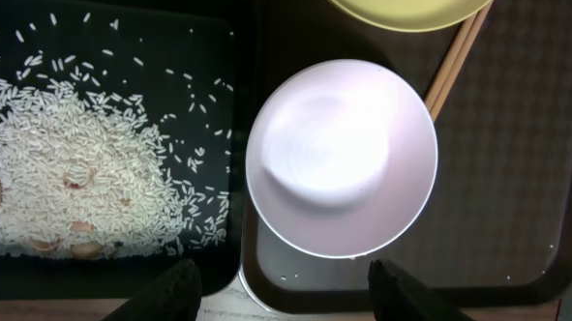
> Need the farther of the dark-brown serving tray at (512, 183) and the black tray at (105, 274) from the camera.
the dark-brown serving tray
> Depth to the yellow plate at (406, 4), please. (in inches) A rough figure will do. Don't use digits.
nine inches
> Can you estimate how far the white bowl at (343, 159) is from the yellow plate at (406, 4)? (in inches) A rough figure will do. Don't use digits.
five inches
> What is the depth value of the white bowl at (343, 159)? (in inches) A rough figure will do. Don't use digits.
nine inches
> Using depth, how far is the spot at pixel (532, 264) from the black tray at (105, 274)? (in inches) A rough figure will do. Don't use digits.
fourteen inches
